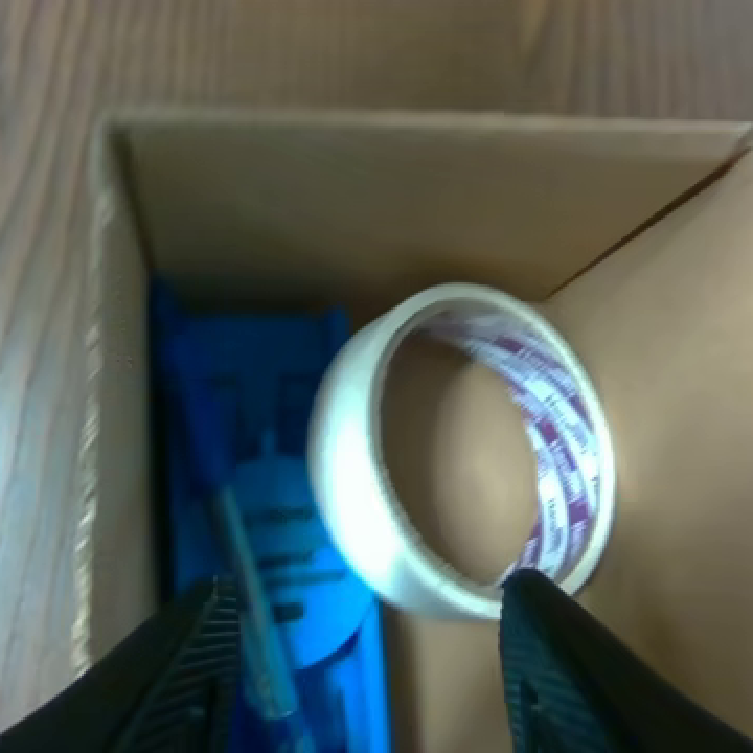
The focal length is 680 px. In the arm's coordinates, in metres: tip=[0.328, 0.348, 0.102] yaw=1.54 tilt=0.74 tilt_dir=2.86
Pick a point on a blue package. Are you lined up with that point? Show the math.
Blue package: pixel (266, 352)
Going straight down, the gripper lands at: (292, 600)
Gap right in the image: about -0.008 m
Gap up in the image: about 0.069 m
Image right, in the arm's axes = (cos(yaw), sin(yaw)) = (cos(1.54), sin(1.54)) = (0.031, 1.000)
Image up, in the arm's axes = (-sin(yaw), cos(yaw)) = (-1.000, 0.031)
Move = gap right * image right + gap up * image up = -0.008 * (0.031, 1.000) + 0.069 * (-1.000, 0.031) = (-0.069, -0.006) m
Goal = tip + move = (0.328, 0.348) + (-0.069, -0.006) = (0.259, 0.342) m
Length of the move = sqrt((-0.069)^2 + (-0.006)^2) = 0.069 m
Lined up (within 0.02 m)? 0.069 >= 0.02, so no
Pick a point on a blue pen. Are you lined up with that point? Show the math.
Blue pen: pixel (176, 354)
Going straight down, the gripper lands at: (292, 600)
Gap right in the image: about -0.033 m
Gap up in the image: about 0.060 m
Image right, in the arm's axes = (cos(yaw), sin(yaw)) = (cos(1.54), sin(1.54)) = (0.031, 1.000)
Image up, in the arm's axes = (-sin(yaw), cos(yaw)) = (-1.000, 0.031)
Move = gap right * image right + gap up * image up = -0.033 * (0.031, 1.000) + 0.060 * (-1.000, 0.031) = (-0.061, -0.031) m
Goal = tip + move = (0.328, 0.348) + (-0.061, -0.031) = (0.267, 0.317) m
Length of the move = sqrt((-0.061)^2 + (-0.031)^2) = 0.068 m
Lined up (within 0.02 m)? 0.068 >= 0.02, so no
